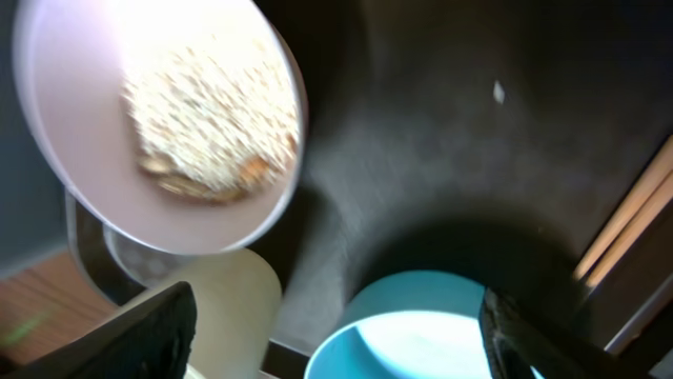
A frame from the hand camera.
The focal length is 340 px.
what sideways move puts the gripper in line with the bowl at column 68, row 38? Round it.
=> About 11 cm to the left.
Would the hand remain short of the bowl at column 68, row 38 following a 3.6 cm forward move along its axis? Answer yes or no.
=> Yes.
